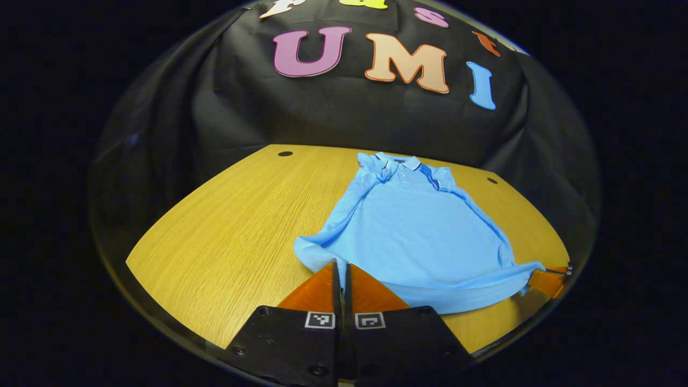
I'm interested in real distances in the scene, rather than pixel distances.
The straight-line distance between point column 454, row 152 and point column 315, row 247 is 683 mm.
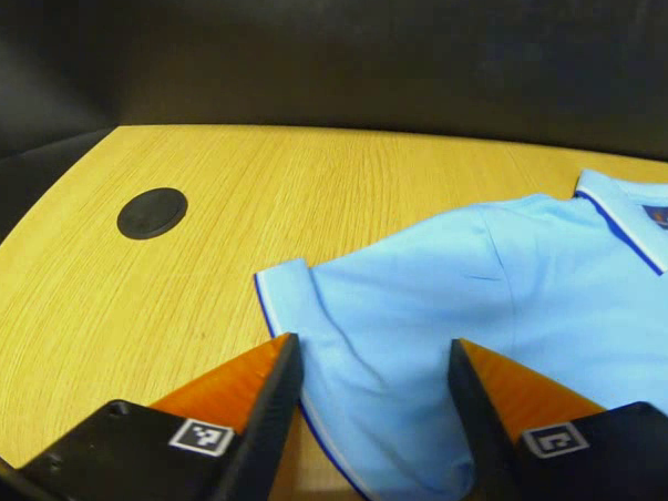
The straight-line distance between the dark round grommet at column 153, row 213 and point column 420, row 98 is 226 mm.
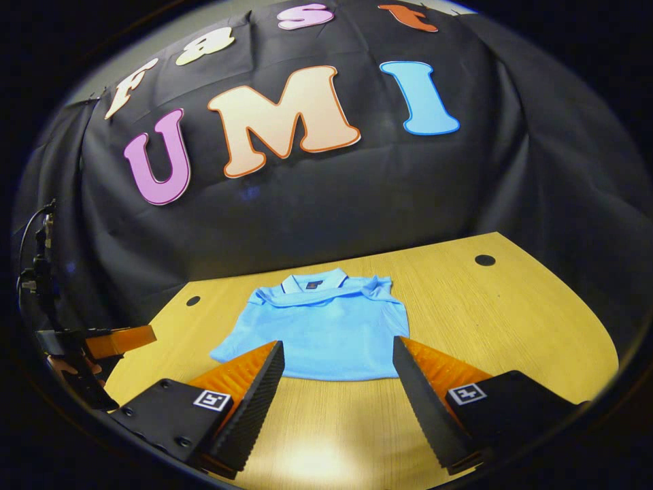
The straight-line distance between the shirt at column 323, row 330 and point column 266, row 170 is 433 mm.
